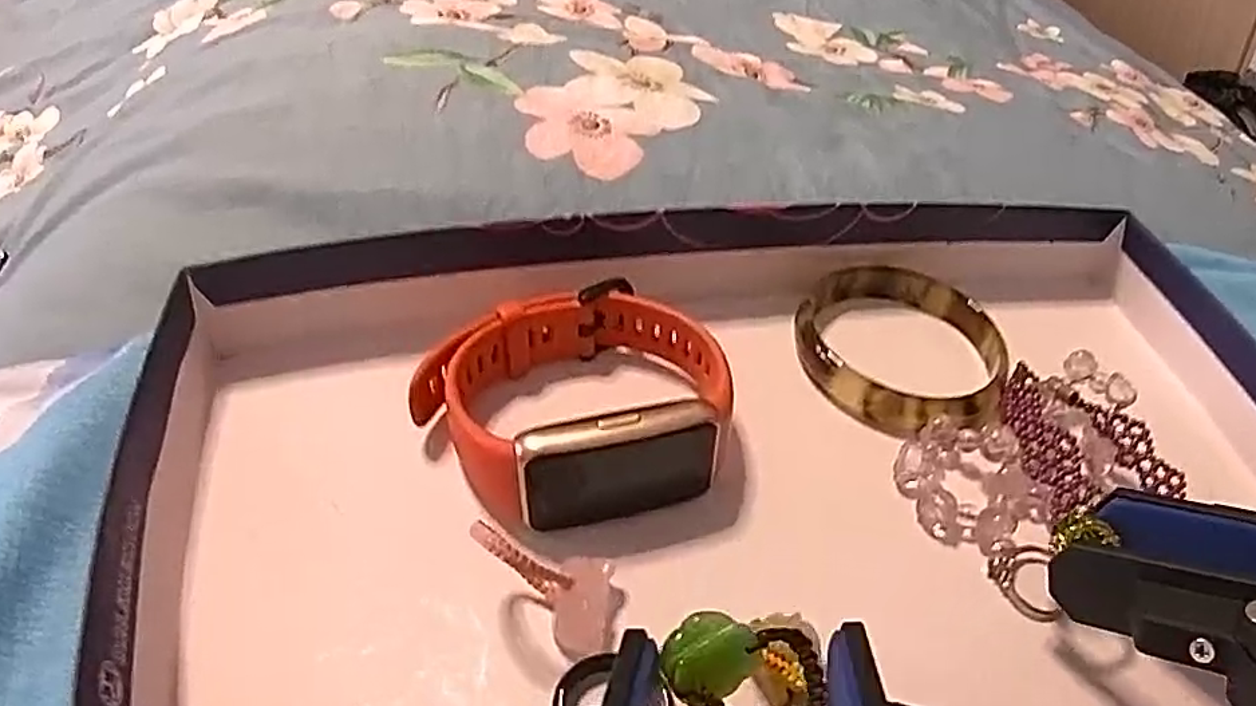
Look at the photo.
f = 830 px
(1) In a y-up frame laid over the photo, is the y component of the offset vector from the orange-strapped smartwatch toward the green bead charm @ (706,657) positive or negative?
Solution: Negative.
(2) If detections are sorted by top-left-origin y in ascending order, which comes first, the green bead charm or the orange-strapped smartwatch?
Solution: The orange-strapped smartwatch.
